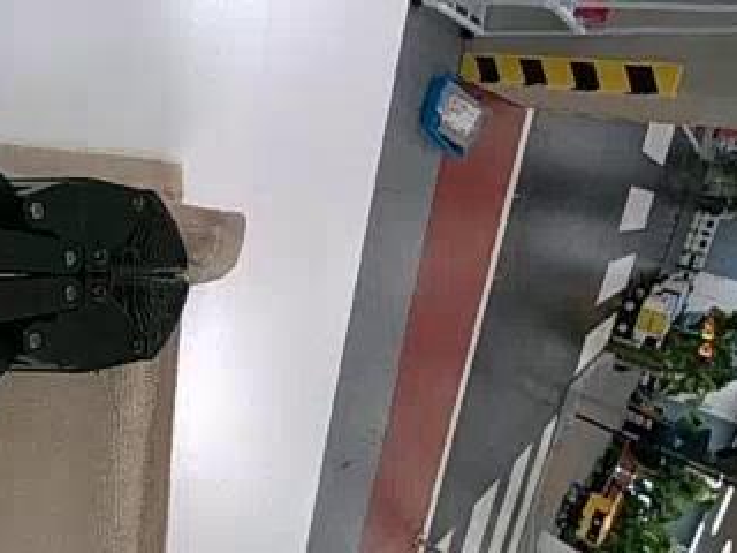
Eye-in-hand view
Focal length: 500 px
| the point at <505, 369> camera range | 3892 millimetres |
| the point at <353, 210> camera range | 454 millimetres |
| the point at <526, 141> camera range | 2891 millimetres |
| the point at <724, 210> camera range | 12001 millimetres |
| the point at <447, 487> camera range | 3608 millimetres |
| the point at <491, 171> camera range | 2621 millimetres |
